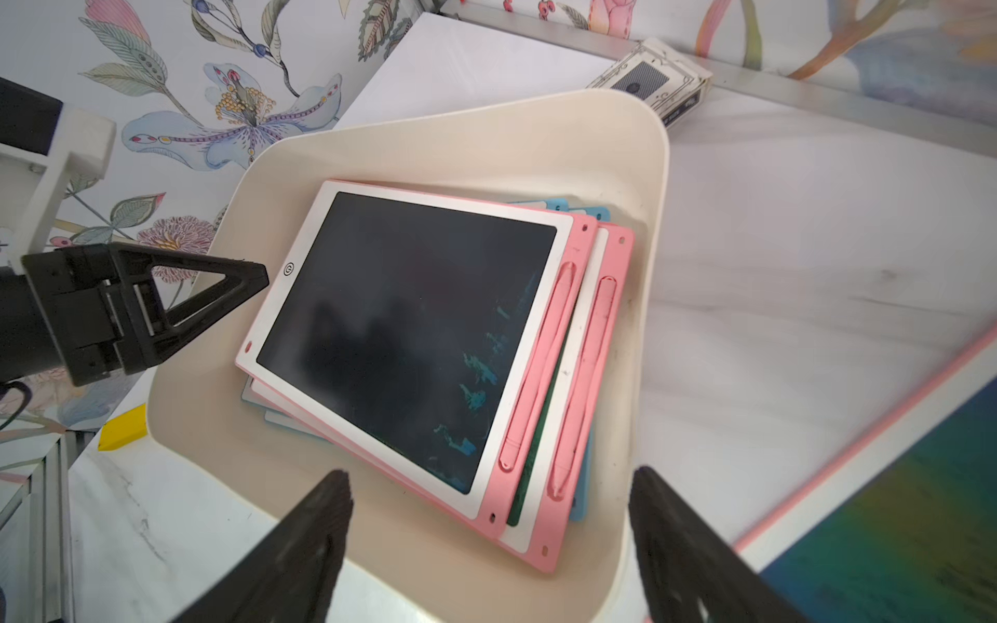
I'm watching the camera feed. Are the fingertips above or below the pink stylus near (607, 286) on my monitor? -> below
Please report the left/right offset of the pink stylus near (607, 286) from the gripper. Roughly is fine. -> right by 7 cm
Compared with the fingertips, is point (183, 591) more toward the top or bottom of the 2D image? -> bottom
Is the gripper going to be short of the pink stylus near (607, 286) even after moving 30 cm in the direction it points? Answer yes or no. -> no
